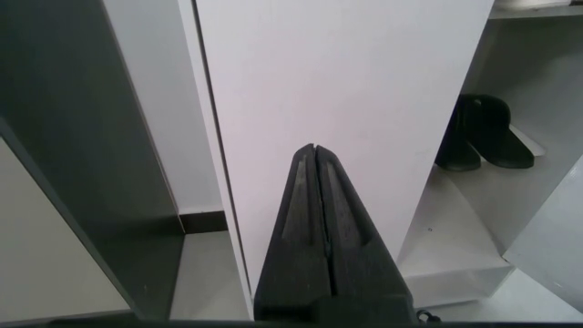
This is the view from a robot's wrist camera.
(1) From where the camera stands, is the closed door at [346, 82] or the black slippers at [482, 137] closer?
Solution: closed door
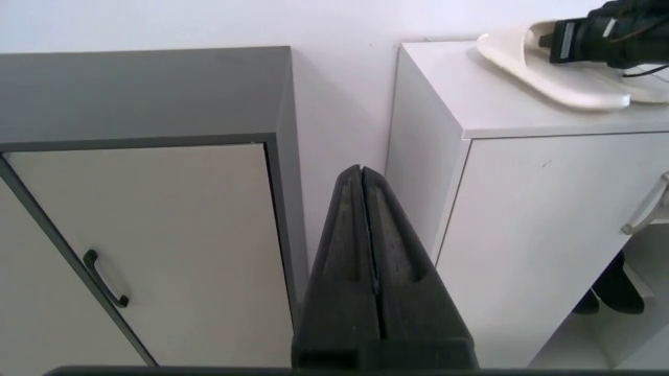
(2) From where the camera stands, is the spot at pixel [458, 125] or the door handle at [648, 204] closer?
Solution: spot at pixel [458, 125]
